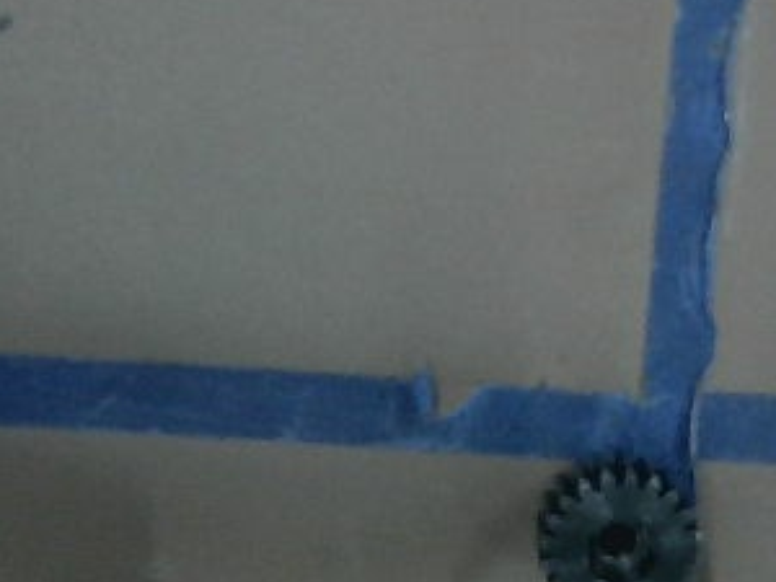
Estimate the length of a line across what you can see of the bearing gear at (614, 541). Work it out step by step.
Real size ~ 2.2 cm
Opposite edges: (539, 541), (697, 541)
Size in the image = 697 - 539 = 158 px
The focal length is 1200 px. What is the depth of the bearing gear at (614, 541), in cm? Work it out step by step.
Distance from the camera = focal length * real size / size in the image = 1200 * 2.2 / 158 = 16.7 cm
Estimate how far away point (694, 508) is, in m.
0.170
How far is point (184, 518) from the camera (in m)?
0.167
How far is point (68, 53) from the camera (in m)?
0.158
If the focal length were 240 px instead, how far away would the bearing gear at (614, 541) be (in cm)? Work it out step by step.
Distance from the camera = focal length * real size / size in the image = 240 * 2.2 / 158 = 3.3 cm
